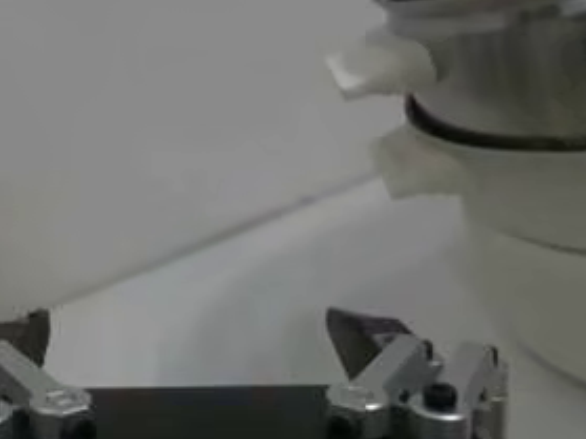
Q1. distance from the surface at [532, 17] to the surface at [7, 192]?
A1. 56.7 cm

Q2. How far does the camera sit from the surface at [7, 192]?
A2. 69.1 cm

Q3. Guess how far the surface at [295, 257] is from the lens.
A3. 64.5 cm

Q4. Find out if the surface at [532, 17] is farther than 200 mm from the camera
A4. yes

